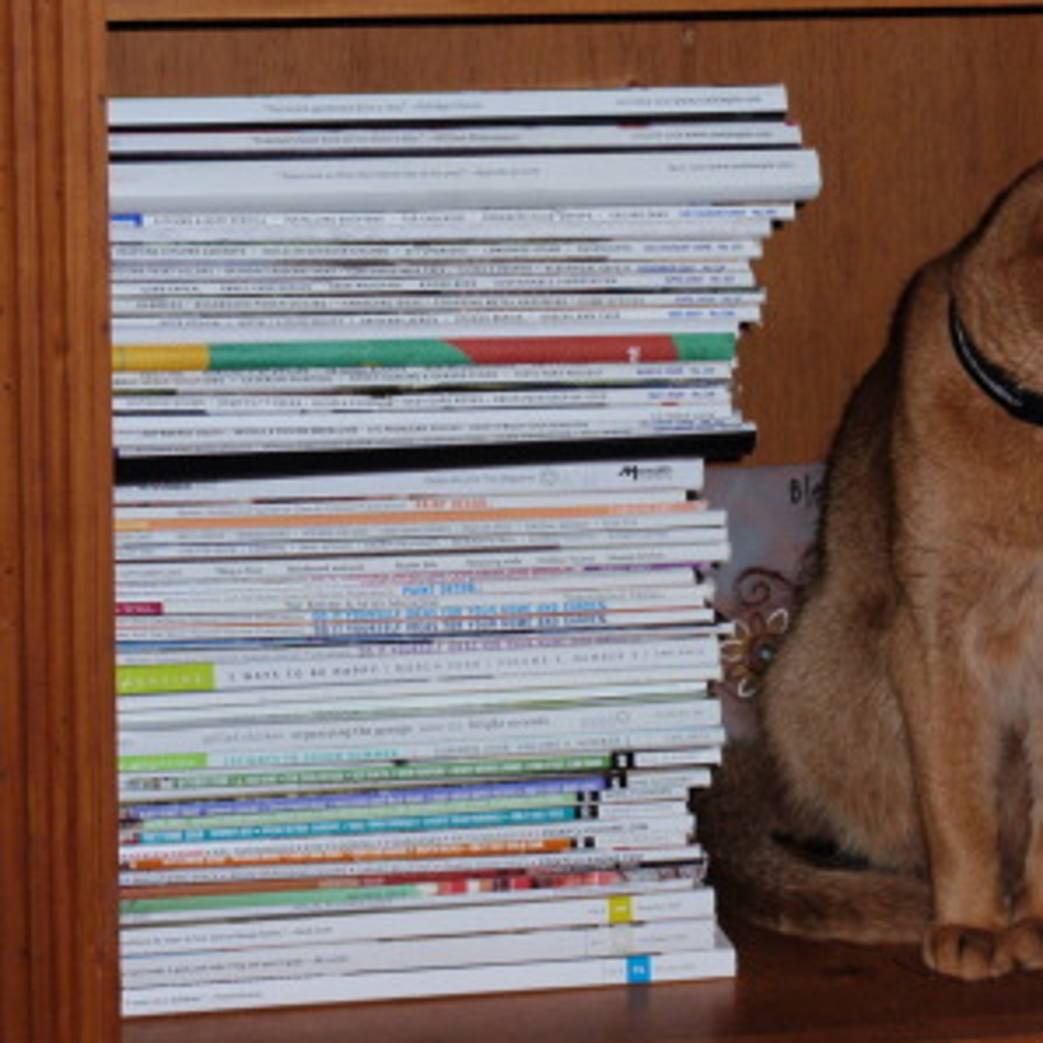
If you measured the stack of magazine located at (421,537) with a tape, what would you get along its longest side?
39cm
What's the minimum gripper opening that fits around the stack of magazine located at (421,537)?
26cm
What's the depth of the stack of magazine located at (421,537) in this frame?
154cm
